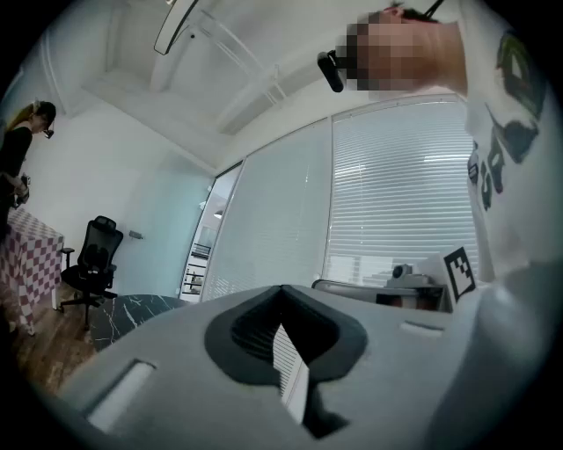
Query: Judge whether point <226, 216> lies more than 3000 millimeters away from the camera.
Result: No
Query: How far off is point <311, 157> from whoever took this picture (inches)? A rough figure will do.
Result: Approx. 35 inches
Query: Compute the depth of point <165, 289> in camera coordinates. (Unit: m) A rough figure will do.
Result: Approx. 1.46 meters
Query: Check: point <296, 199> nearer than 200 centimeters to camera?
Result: Yes
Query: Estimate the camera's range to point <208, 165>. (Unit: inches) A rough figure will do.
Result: Approx. 81 inches
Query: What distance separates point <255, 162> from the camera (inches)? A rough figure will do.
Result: Approx. 54 inches
